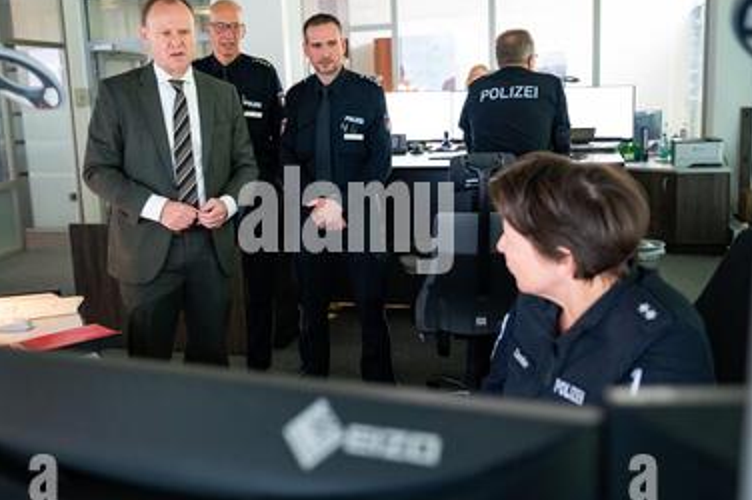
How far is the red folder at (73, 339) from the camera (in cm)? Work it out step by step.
Opposite edges: (22, 348), (111, 328)
Real size ~ 19.6 cm
Apparent size = sqrt((111 - 22)**2 + (348 - 328)**2) = 91 px
Focal length ~ 790 px
Depth = focal length * real size / apparent size = 790 * 19.6 / 91 = 170.2 cm
